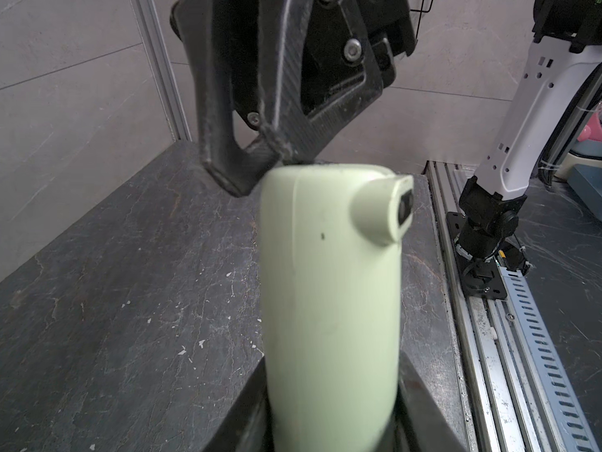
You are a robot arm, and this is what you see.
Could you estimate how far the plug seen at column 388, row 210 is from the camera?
About 5.4 centimetres.

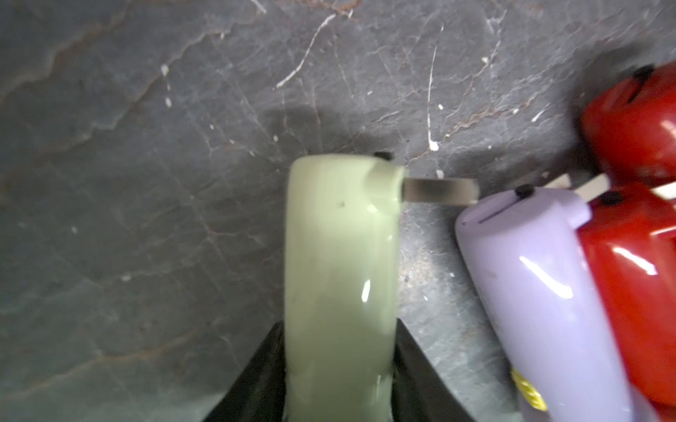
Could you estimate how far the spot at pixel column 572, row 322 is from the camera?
About 8.1 centimetres.

